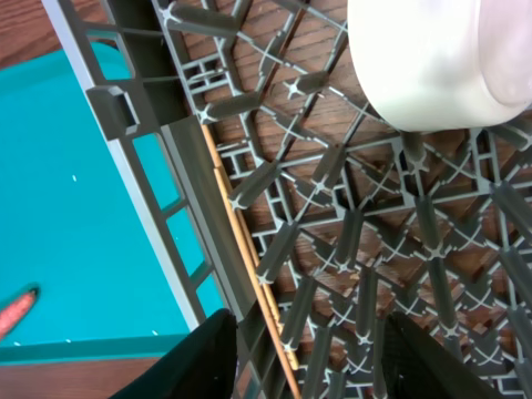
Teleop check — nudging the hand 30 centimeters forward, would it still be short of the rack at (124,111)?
no
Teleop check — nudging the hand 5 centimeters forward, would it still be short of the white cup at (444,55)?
yes
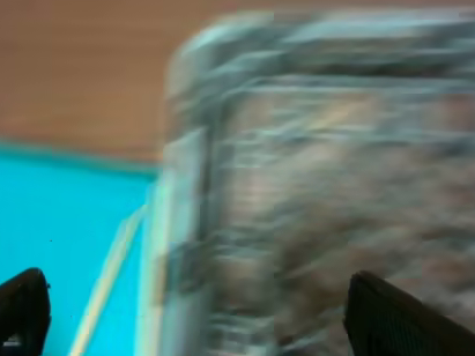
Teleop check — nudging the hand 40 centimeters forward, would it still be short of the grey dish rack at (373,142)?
no
